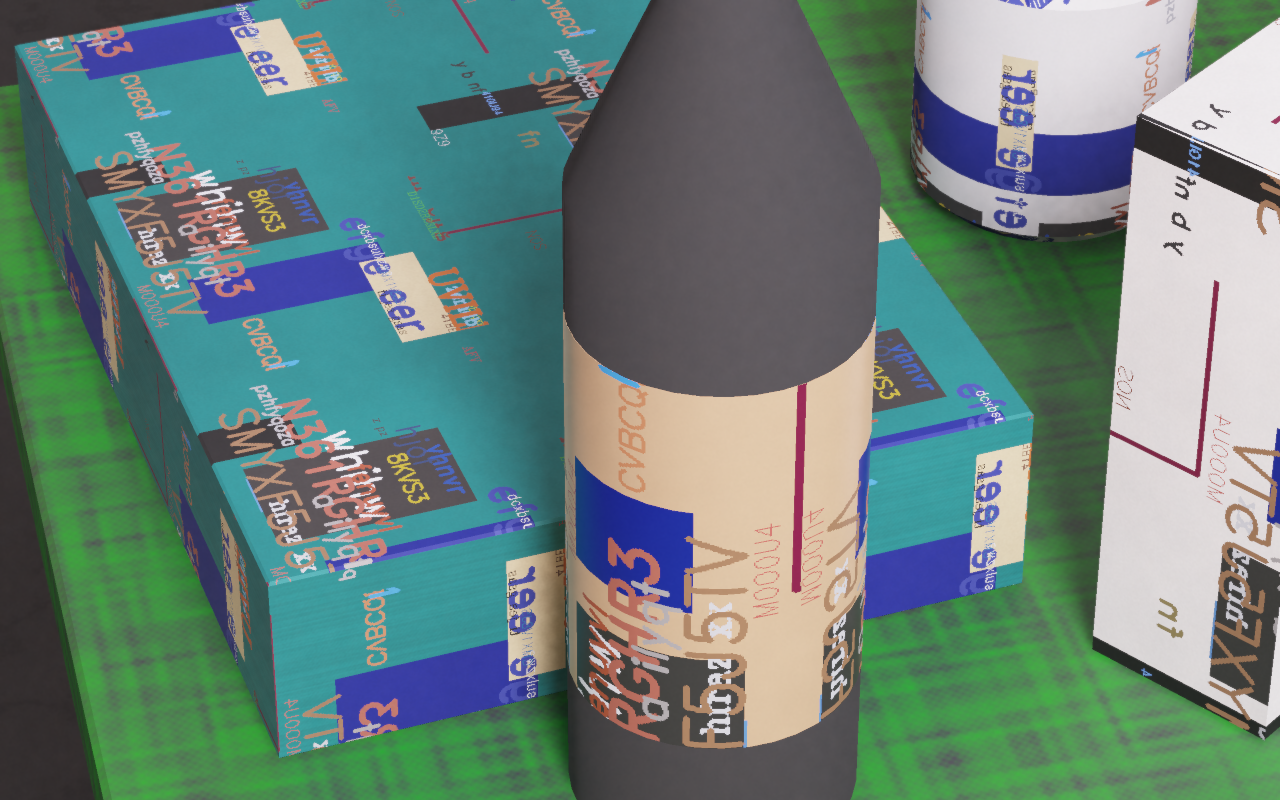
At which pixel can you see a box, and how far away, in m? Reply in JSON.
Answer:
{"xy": [409, 341], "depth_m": 1.186}

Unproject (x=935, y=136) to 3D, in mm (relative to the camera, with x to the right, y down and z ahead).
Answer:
(91, -81, 1325)

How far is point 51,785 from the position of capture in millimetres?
2370

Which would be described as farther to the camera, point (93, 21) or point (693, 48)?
point (93, 21)

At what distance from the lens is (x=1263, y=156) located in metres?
1.05

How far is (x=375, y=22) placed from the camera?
4.330 ft

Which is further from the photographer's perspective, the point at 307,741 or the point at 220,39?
the point at 220,39

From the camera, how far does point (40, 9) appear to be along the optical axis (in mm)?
3025

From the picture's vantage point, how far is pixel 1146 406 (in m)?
1.11

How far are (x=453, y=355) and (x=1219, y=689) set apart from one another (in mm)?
227

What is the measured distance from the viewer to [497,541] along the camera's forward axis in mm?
1119

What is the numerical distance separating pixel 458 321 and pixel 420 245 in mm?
39

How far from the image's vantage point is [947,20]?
129.7cm

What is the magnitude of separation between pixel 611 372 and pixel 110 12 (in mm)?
2049

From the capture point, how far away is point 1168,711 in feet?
3.78

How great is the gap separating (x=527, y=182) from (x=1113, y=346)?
0.18 metres

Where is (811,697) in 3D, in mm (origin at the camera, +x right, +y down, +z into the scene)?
(43, 75, 1081)

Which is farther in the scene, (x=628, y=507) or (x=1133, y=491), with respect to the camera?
(x=1133, y=491)
